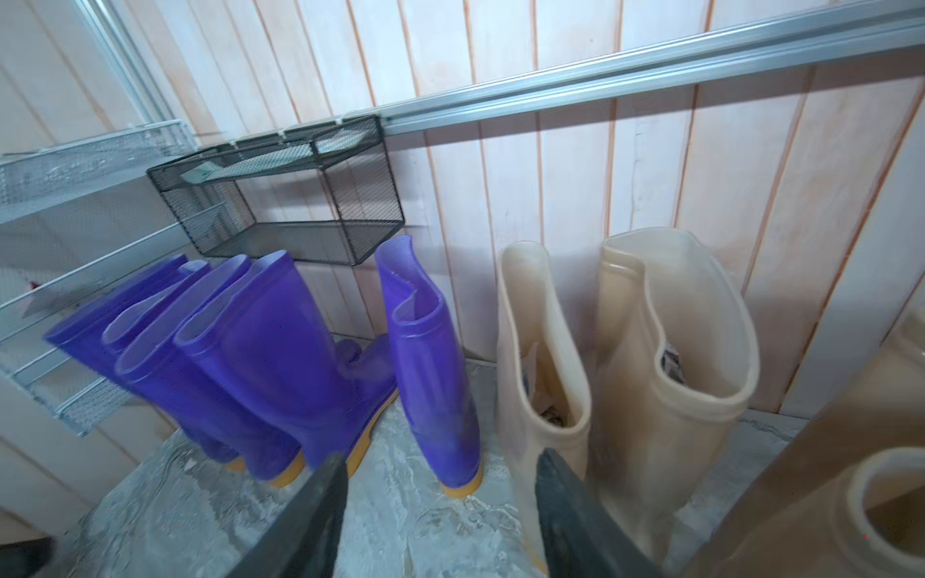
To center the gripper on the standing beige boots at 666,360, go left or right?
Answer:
right
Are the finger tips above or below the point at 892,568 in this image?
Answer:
above
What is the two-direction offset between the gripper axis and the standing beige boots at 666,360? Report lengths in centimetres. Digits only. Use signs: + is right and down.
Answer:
11.6, 2.1
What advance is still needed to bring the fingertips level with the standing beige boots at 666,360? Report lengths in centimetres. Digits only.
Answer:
7.4
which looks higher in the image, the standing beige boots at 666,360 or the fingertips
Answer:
the standing beige boots at 666,360
